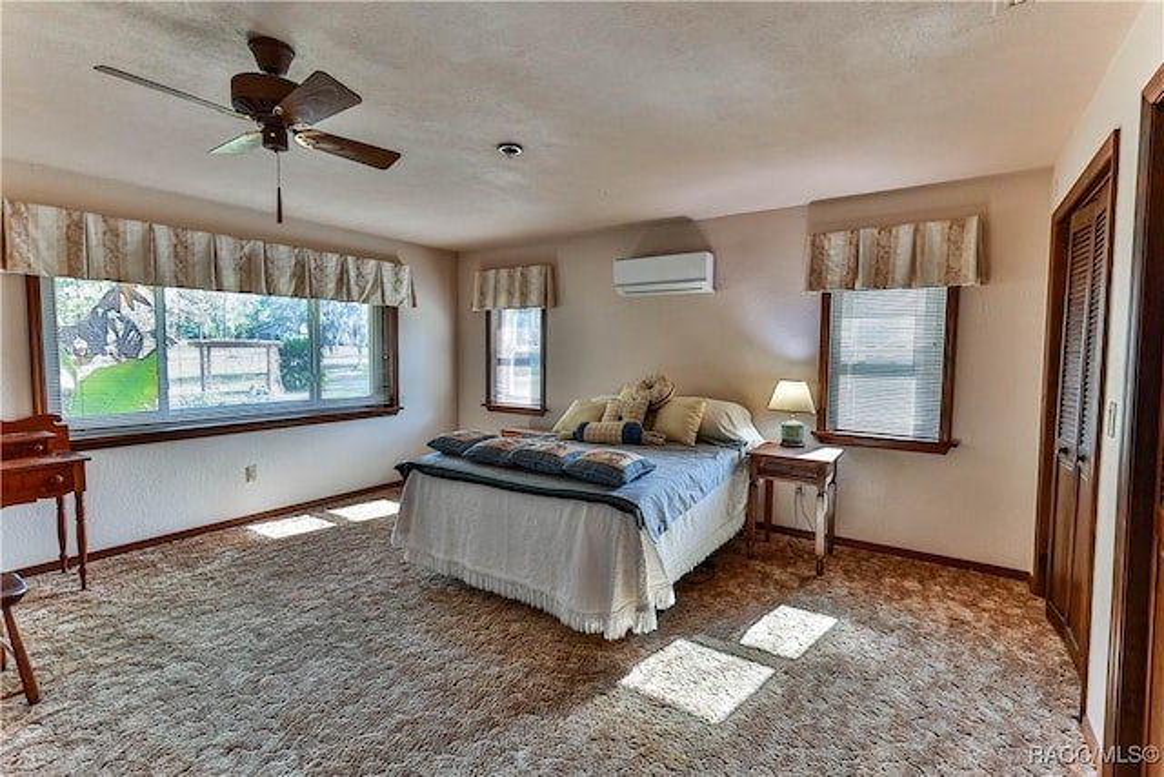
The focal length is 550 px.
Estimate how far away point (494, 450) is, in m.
3.145
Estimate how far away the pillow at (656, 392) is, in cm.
401.0
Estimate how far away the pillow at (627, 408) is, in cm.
396.5
